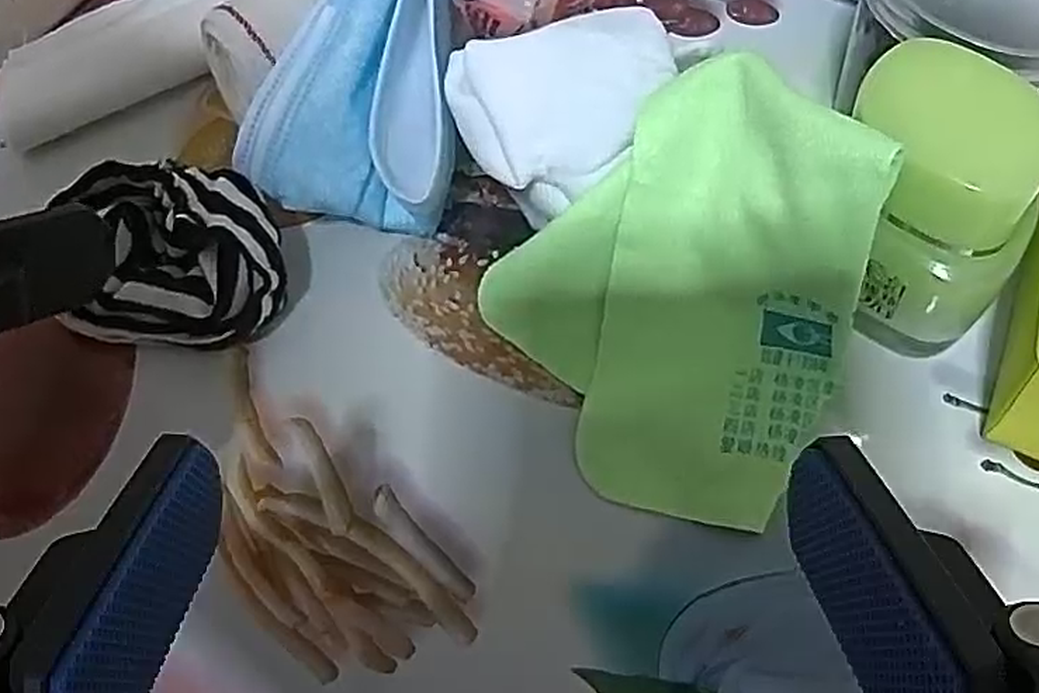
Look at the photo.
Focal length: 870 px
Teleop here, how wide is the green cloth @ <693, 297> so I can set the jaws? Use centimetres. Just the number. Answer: 7.3
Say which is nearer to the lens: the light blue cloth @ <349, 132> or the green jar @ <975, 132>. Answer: green jar
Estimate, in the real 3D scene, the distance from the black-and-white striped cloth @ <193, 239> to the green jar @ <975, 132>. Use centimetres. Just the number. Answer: 18.1
